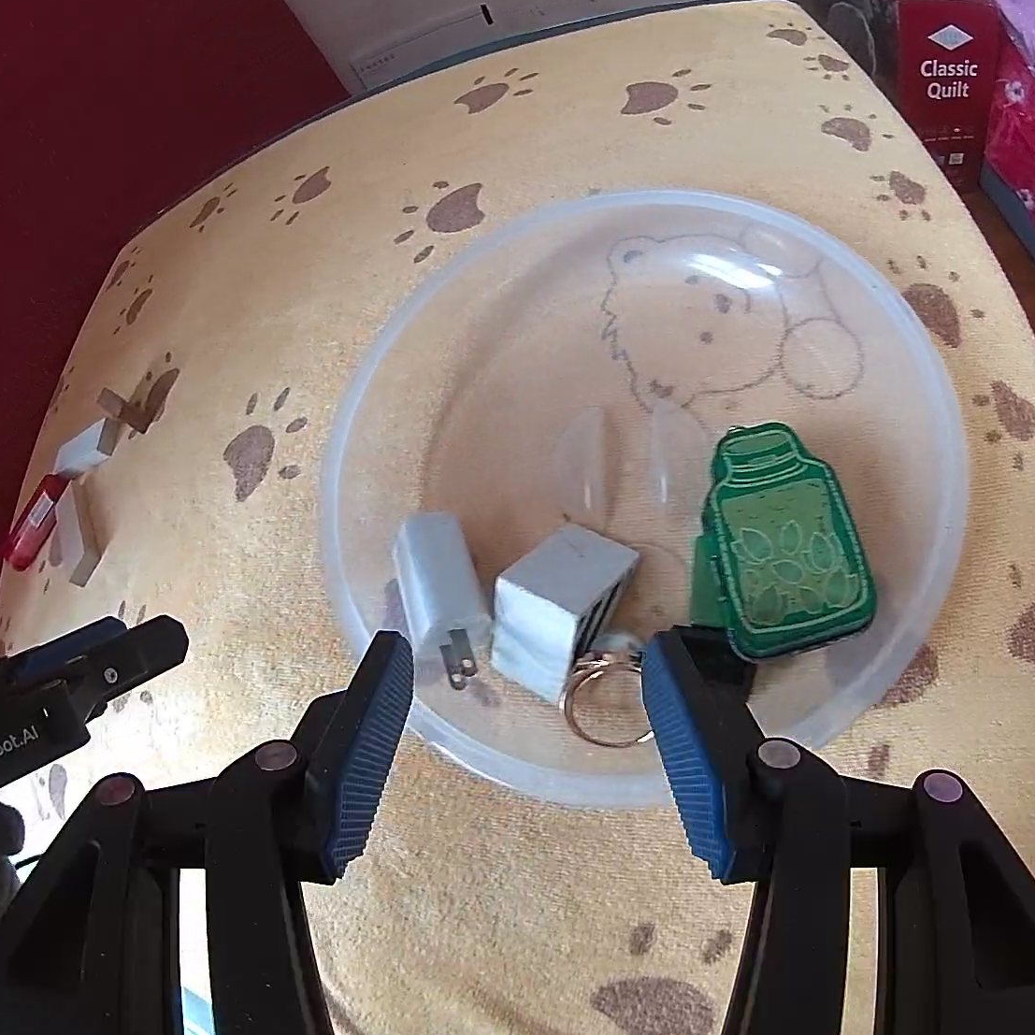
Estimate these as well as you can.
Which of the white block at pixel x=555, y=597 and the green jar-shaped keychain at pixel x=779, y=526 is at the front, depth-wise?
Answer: the green jar-shaped keychain
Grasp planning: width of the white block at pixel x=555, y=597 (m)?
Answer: 0.035 m
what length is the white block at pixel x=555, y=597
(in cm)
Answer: 5.8 cm
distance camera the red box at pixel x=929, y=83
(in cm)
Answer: 70.3 cm
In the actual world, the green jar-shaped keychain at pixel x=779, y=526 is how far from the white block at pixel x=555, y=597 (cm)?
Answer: 6.8 cm
